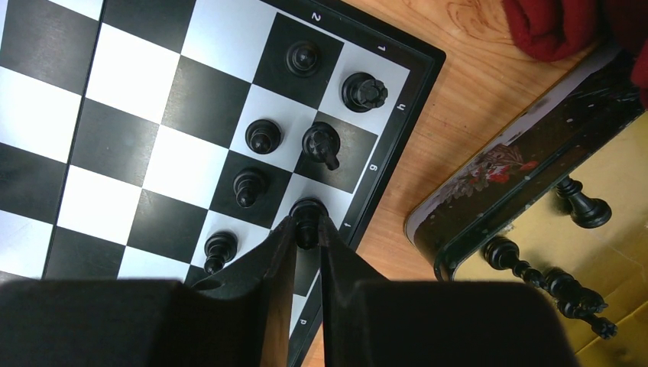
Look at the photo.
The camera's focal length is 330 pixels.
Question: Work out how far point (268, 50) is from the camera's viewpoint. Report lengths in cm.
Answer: Point (268, 50) sits about 14.2 cm away.

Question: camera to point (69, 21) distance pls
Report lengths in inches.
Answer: Looks like 5.1 in.

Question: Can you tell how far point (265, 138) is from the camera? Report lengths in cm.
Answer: Close to 14.1 cm.

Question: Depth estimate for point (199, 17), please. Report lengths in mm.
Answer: Its depth is about 135 mm.

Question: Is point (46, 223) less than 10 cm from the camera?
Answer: no

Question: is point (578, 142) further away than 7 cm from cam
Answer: yes

